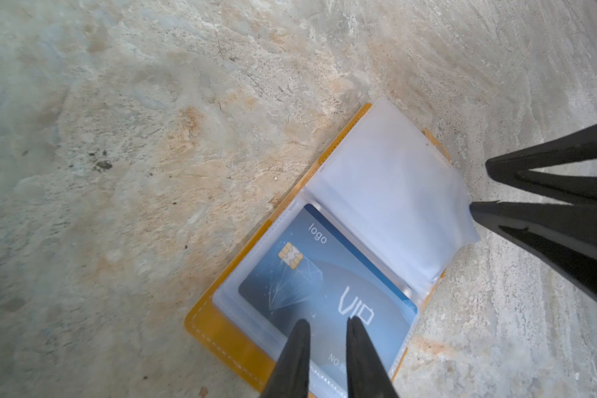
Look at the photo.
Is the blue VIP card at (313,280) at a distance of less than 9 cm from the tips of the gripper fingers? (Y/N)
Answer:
Y
